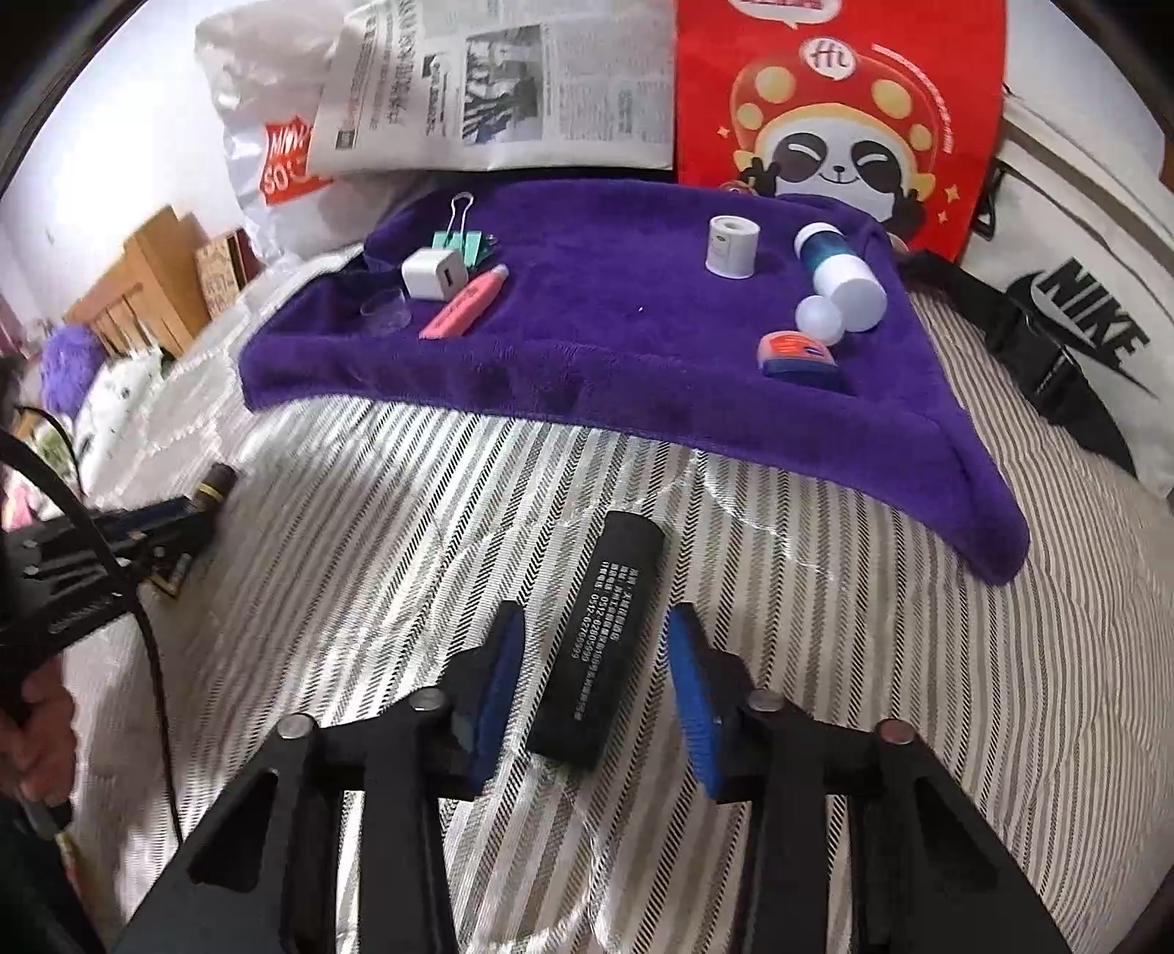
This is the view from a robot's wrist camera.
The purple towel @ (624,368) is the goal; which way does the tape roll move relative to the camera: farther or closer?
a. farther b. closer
b
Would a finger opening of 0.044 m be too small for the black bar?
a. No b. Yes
a
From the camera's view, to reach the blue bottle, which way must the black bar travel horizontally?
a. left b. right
b
